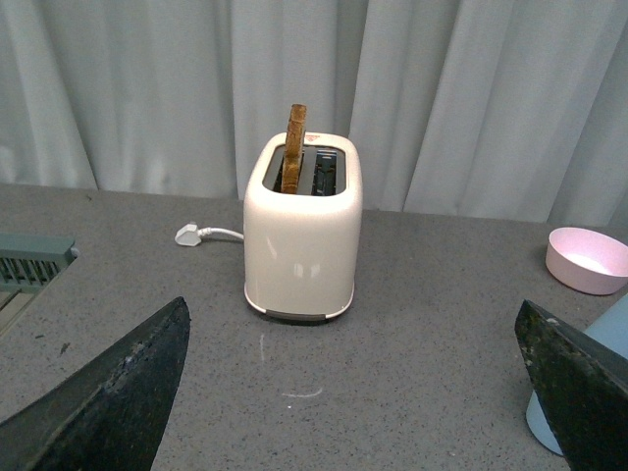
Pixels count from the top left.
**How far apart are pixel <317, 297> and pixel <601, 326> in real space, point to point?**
25.8 centimetres

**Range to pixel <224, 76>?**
62.3 centimetres

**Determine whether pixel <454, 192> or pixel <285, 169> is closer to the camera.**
pixel <285, 169>

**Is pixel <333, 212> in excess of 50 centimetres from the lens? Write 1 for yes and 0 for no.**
0

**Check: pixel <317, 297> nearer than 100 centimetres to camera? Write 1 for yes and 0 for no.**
1

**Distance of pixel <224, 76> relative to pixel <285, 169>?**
32.3 centimetres

